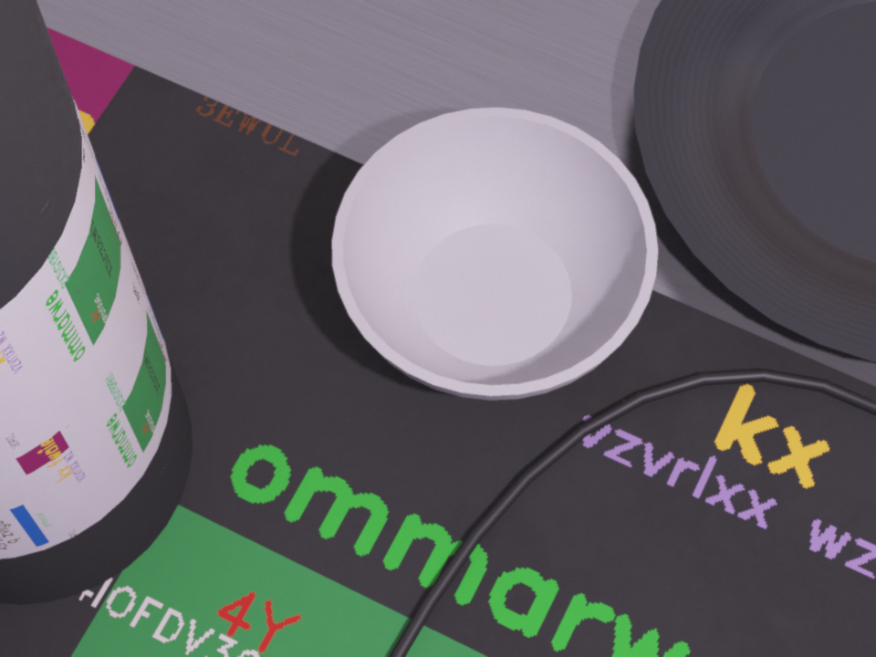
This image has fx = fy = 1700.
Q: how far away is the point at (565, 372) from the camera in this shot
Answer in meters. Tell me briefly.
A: In camera coordinates, the point at (565, 372) has a depth of 0.449 m.
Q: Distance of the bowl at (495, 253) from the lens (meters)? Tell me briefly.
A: The camera sees the bowl at (495, 253) at a depth of 0.497 m.
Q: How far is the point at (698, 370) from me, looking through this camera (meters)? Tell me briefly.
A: The estimated depth of the point at (698, 370) from the camera is 0.485 m.
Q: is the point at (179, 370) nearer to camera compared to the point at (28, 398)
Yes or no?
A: No.
